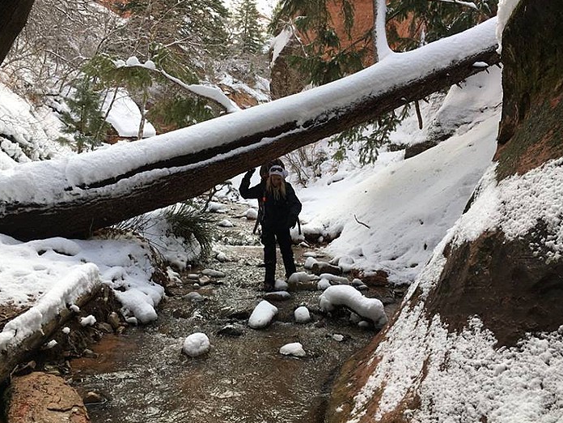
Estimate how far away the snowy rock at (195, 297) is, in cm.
478.9
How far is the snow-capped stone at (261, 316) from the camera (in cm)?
402.0
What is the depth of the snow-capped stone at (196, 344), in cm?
331.1
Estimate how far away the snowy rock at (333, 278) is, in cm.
536.3
